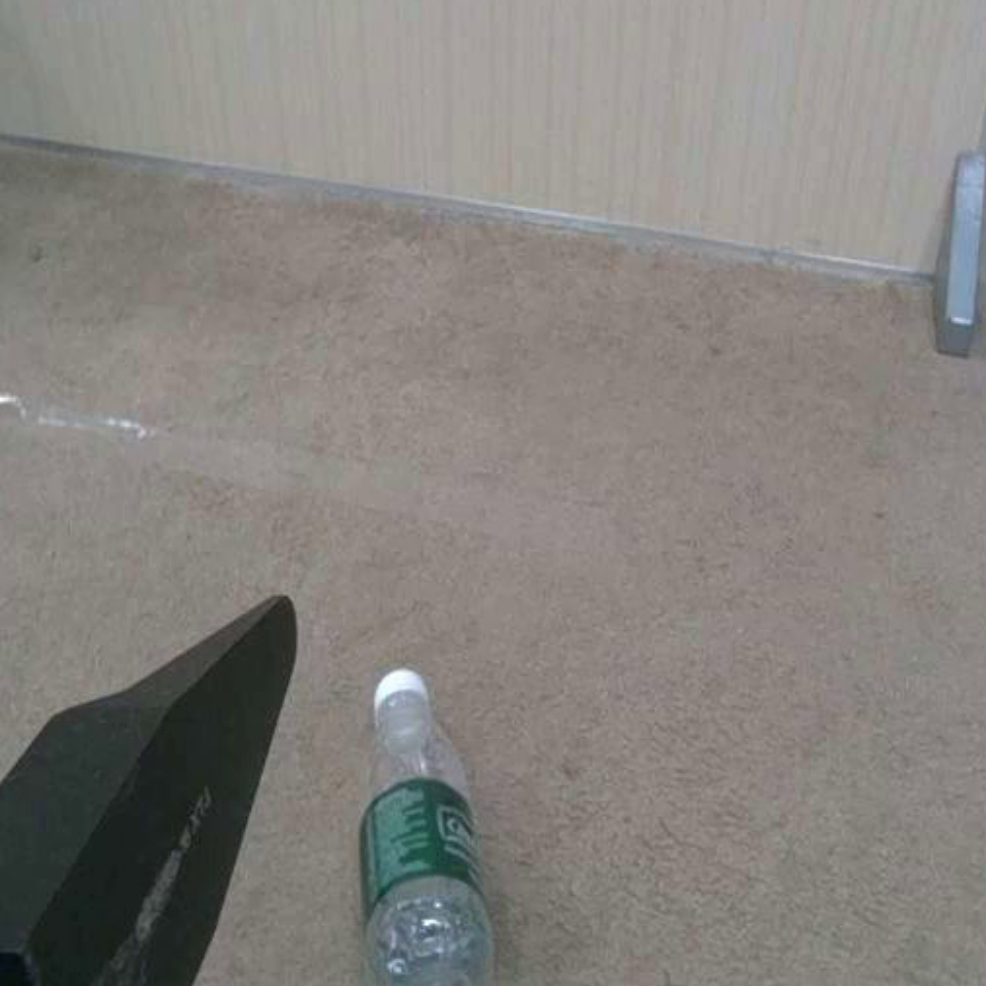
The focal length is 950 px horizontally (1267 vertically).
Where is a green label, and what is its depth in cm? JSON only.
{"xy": [416, 829], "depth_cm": 46.5}
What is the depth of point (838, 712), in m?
0.638
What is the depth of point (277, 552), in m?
0.689
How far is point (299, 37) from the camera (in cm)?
100.4
